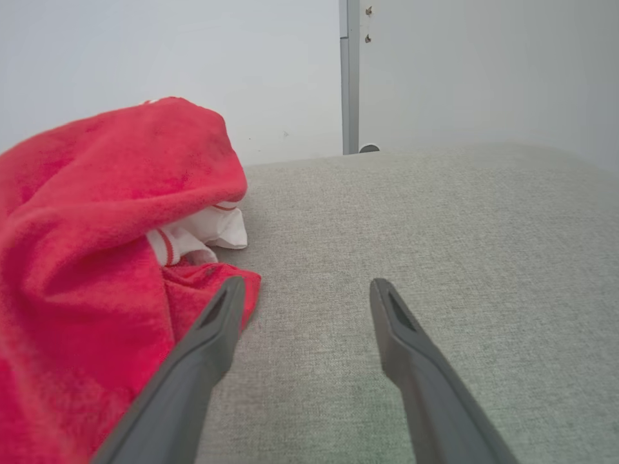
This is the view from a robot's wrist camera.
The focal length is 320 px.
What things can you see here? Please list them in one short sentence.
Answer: A bright red cloth, a white cloth with a red stripe, a grey-green surface, pale panels behind it and two dark gripper fingers.
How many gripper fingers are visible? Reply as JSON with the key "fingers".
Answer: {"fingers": 2}
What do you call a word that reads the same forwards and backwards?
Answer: It is called a palindrome.
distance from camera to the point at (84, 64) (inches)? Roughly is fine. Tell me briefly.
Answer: Approximately 19 in.
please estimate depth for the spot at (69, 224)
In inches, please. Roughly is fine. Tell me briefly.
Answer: It's roughly 4 in from the lens.
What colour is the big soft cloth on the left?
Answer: Bright red
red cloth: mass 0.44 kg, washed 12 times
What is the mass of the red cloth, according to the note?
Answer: 0.44 kg
